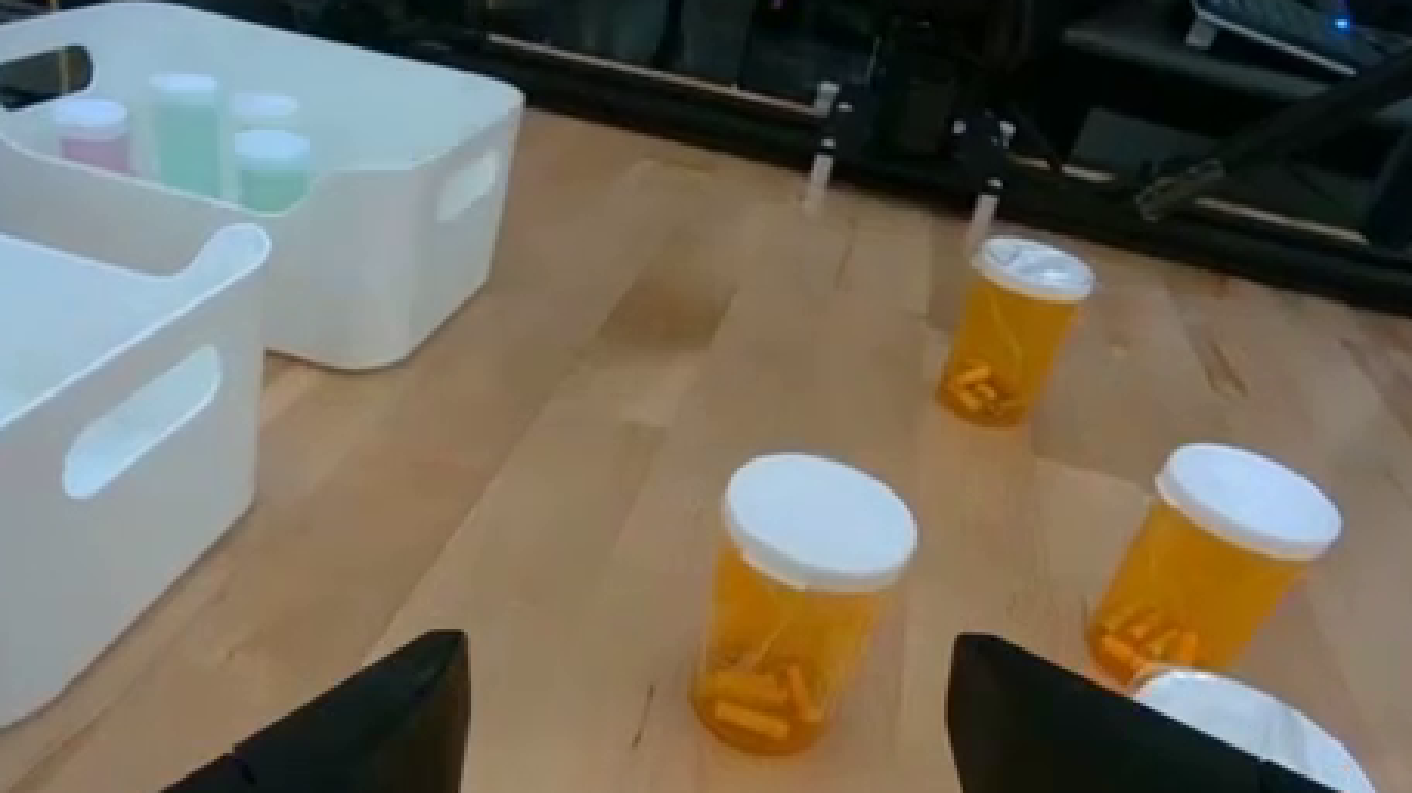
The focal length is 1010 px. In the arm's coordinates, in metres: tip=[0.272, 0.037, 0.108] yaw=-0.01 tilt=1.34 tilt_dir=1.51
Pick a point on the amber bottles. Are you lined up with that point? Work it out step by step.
Amber bottles: pixel (819, 596)
Where the gripper would land if it went straight down: below the image
Error right in the image ~ 0.048 m
Error up in the image ~ 0.100 m
Image right, in the arm's axes = (cos(yaw), sin(yaw)) = (cos(-0.01), sin(-0.01)) = (1.000, -0.010)
Image up, in the arm's axes = (-sin(yaw), cos(yaw)) = (0.010, 1.000)
Move = error right * image right + error up * image up = 0.048 * (1.000, -0.010) + 0.100 * (0.010, 1.000) = (0.049, 0.100) m
New position = tip + move = (0.272, 0.037) + (0.049, 0.100) = (0.321, 0.137) m
Length of the move = sqrt(0.049**2 + 0.100**2) = 0.111 m
Lined up (within 0.02 m)? 0.111 >= 0.02, so no
